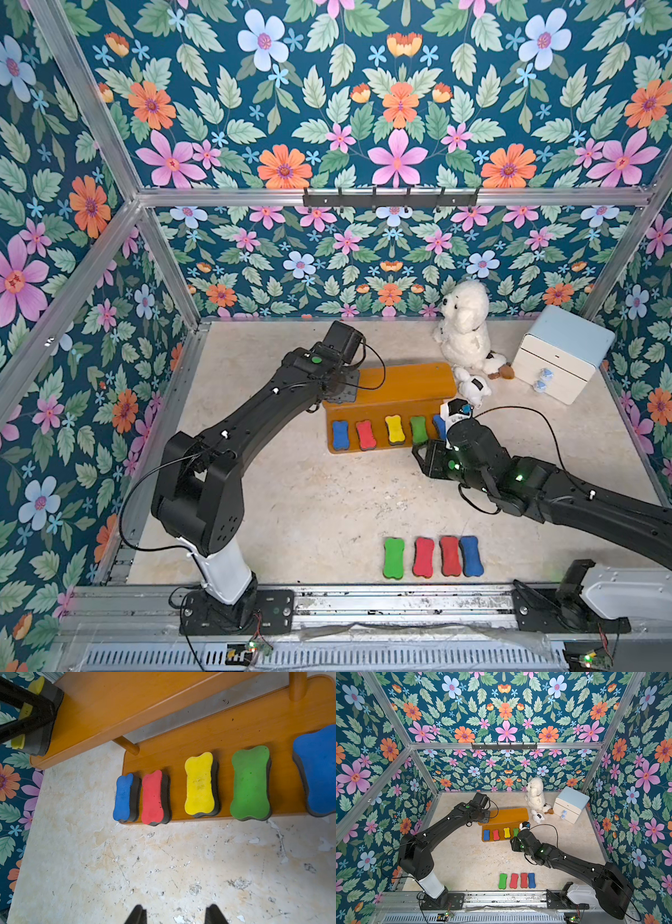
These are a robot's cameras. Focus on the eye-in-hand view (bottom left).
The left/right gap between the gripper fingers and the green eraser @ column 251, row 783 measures 8.0 cm right.
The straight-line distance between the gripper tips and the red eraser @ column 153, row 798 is 16.7 cm.
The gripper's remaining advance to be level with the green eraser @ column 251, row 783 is 11.1 cm.
